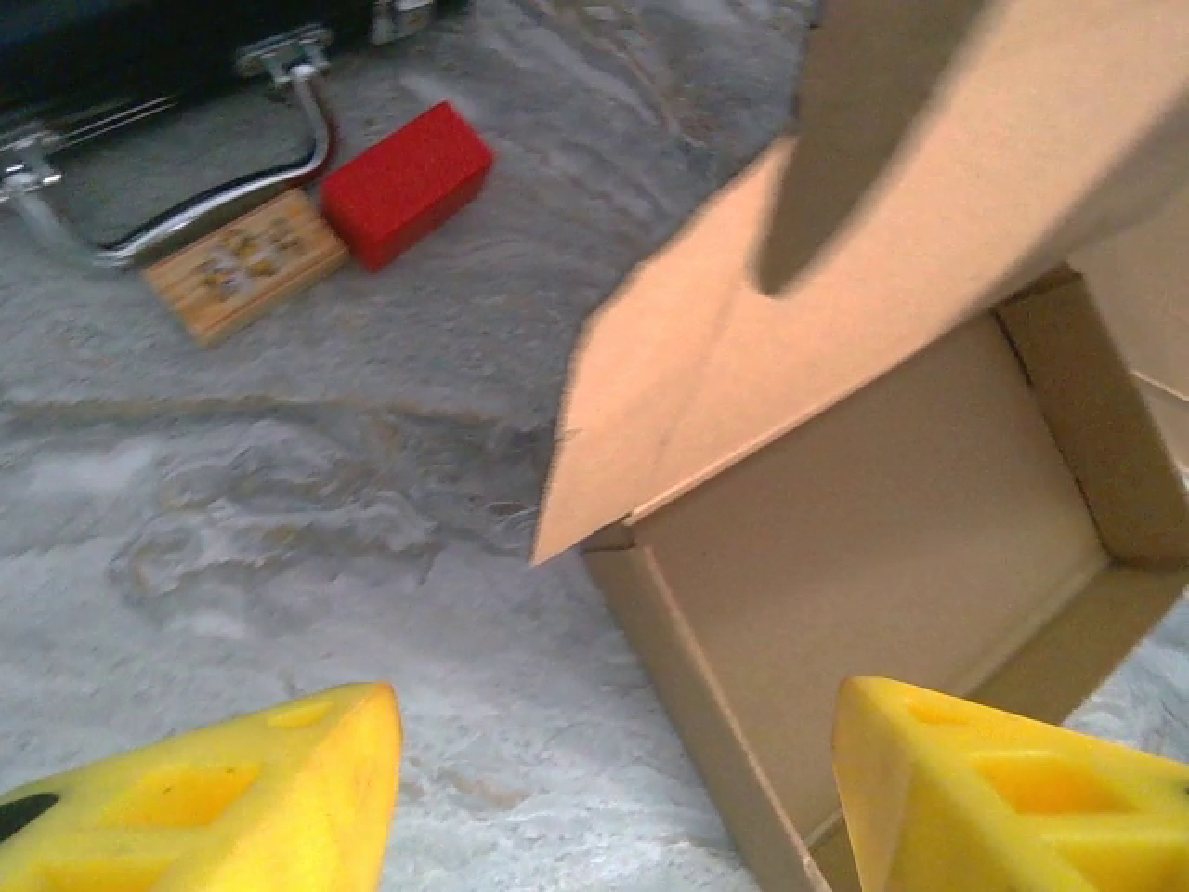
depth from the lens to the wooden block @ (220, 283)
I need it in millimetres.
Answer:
Looks like 246 millimetres.
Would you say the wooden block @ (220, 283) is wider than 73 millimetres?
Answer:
no
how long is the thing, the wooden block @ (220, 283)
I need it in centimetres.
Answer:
I'd put the wooden block @ (220, 283) at 5.9 centimetres.
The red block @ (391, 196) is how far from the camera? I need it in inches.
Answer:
About 10.2 inches.
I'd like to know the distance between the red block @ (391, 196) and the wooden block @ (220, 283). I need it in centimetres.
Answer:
Just about 6.5 centimetres.
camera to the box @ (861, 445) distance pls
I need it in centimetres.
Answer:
Looks like 35.8 centimetres.
